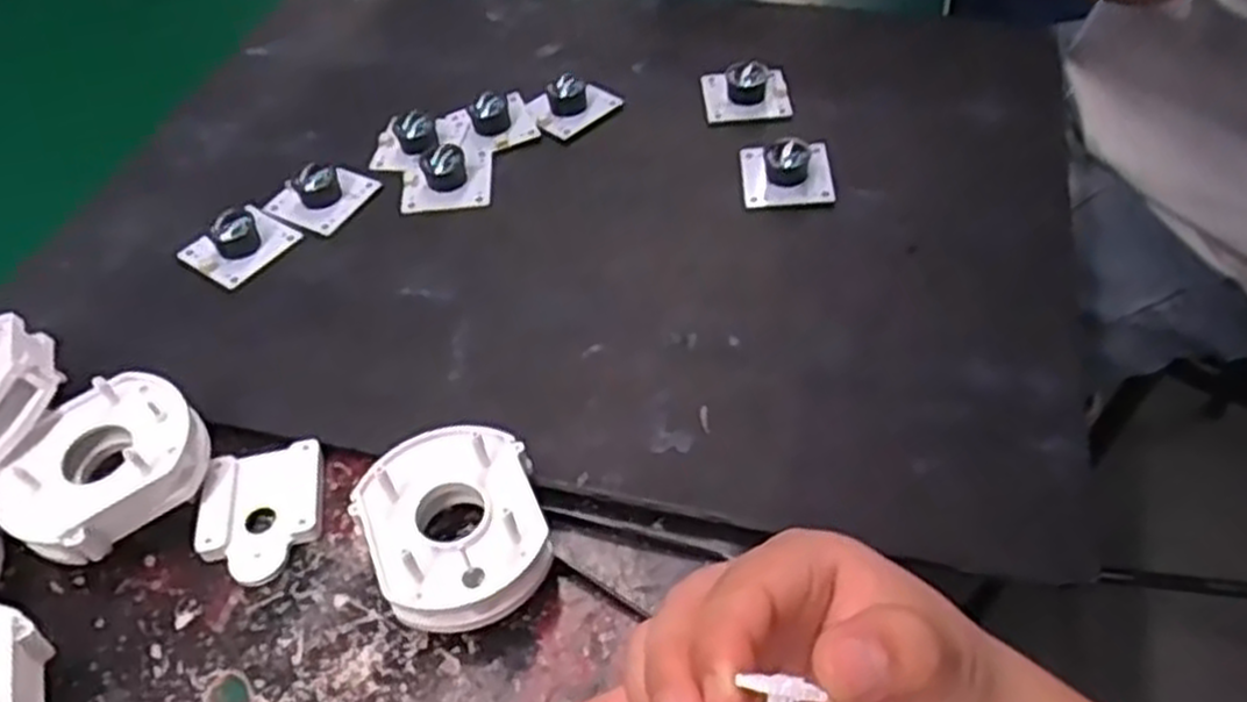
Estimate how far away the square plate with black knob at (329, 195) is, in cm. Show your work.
Opposite edges: (261, 209), (381, 185)
True size ≈ 6.1 cm
Size in the image = sqrt((381 - 261)^2 + (209 - 185)^2) = 122 px
Focal length ≈ 920 px
Depth = focal length * true size / size in the image = 920 * 6.1 / 122 = 46.0 cm
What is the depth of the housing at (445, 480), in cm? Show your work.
Opposite edges: (420, 434), (494, 623)
True size ≈ 7.1 cm
Size in the image = sqrt((494 - 420)^2 + (623 - 434)^2) = 203 px
Depth = focal length * true size / size in the image = 920 * 7.1 / 203 = 32.2 cm
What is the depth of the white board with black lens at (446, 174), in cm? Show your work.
Opposite edges: (402, 178), (492, 178)
True size ≈ 4.5 cm
Size in the image = 492 - 402 = 90 px
Depth = focal length * true size / size in the image = 920 * 4.5 / 90 = 46.0 cm
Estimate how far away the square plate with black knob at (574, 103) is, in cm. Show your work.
Opposite edges: (543, 132), (605, 89)
True size ≈ 4.1 cm
Size in the image = sqrt((605 - 543)^2 + (132 - 89)^2) = 75 px
Depth = focal length * true size / size in the image = 920 * 4.1 / 75 = 50.3 cm
